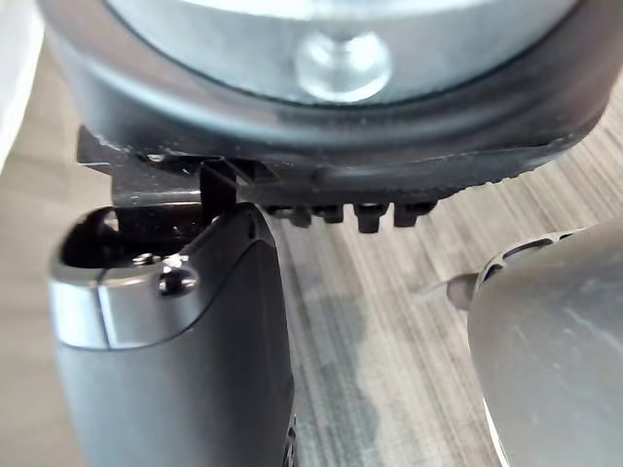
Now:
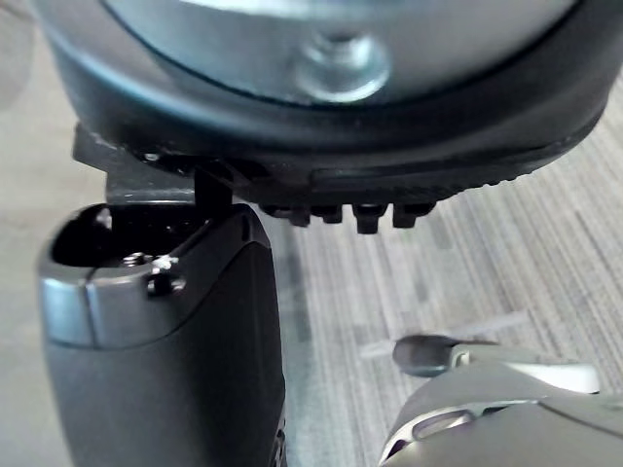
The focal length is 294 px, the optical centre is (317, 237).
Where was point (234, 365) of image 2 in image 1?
on the gripper
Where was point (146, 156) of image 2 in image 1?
on the gripper
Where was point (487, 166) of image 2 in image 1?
on the gripper
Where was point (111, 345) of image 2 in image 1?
moved
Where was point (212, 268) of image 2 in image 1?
on the gripper
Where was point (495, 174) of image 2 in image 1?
on the gripper
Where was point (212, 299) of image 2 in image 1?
on the gripper
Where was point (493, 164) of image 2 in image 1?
on the gripper
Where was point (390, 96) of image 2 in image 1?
moved
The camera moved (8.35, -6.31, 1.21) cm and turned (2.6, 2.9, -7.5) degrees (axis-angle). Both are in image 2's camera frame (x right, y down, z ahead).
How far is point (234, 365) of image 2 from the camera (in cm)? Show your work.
Match in image 1: it moves with the camera, so can't triangulate
Depth by eye ~ 6.0 cm
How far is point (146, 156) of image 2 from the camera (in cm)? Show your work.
Match in image 1: it moves with the camera, so can't triangulate
Depth by eye ~ 5.6 cm
